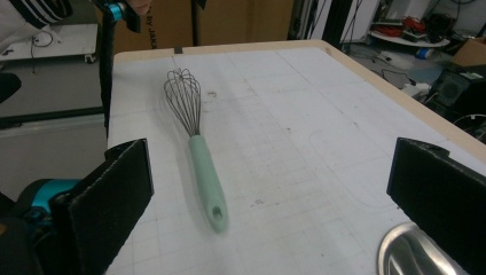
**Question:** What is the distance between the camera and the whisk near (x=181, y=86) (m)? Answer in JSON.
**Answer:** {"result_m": 0.467}

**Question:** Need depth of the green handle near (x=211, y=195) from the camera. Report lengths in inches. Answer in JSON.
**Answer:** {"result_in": 10.3}

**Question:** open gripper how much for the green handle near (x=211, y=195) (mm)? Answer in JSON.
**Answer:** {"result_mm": 24}

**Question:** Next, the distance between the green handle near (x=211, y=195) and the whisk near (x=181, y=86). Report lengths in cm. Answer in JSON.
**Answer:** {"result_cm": 27.0}

